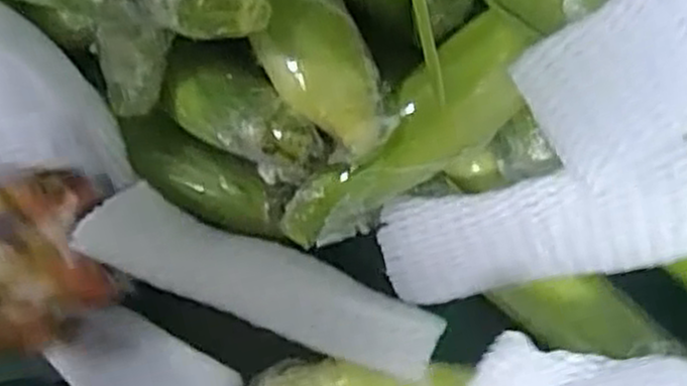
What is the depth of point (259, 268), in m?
0.439
